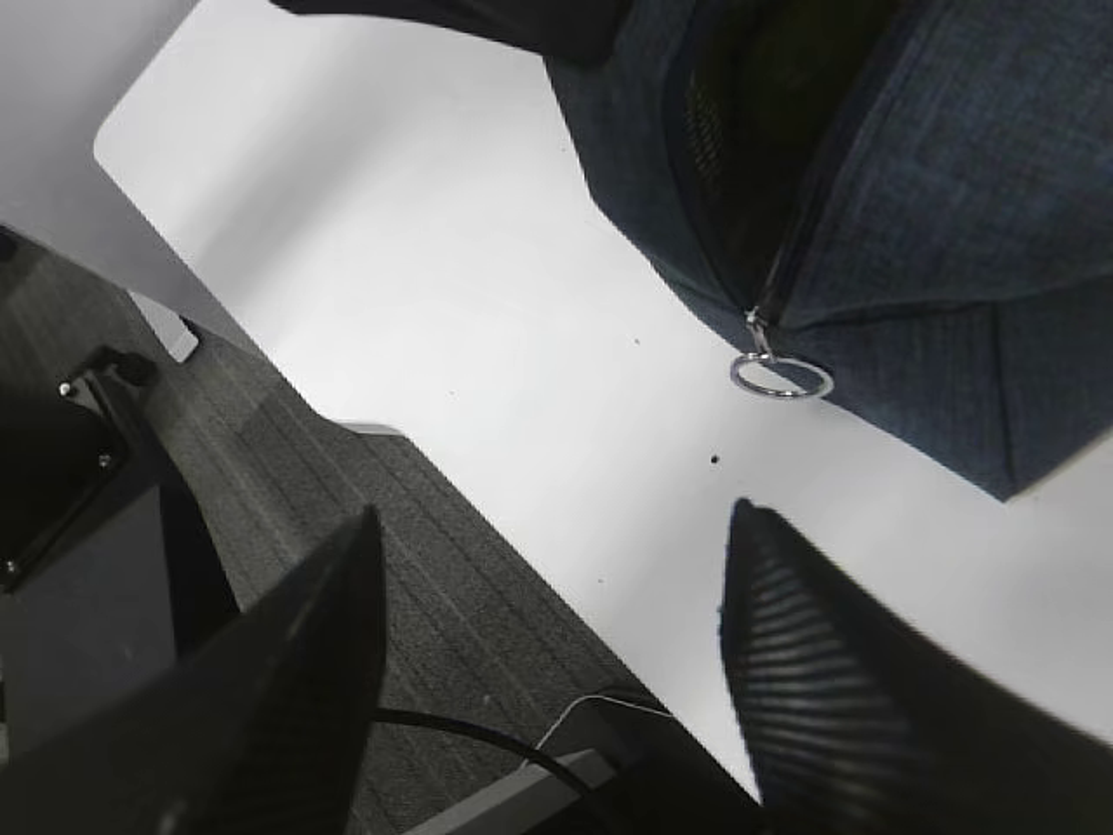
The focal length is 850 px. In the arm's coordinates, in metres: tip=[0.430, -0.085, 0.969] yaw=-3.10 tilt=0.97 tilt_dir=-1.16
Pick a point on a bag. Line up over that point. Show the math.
Bag: at (866, 183)
Spot straight below the gripper: (819, 690)
Gap right in the picture ~ 0.050 m
Gap up in the picture ~ 0.073 m
Picture right, in the arm's axes = (cos(yaw), sin(yaw)) = (cos(-3.10), sin(-3.10)) = (-0.999, -0.042)
Picture up, in the arm's axes = (-sin(yaw), cos(yaw)) = (0.042, -0.999)
Move = gap right * picture right + gap up * picture up = 0.050 * (-0.999, -0.042) + 0.073 * (0.042, -0.999) = (-0.047, -0.075) m
New position = tip + move = (0.430, -0.085) + (-0.047, -0.075) = (0.383, -0.160) m
Distance to move = sqrt((-0.047)**2 + (-0.075)**2) = 0.089 m
Lined up before the move (within 0.02 m)? 0.089 >= 0.02, so no
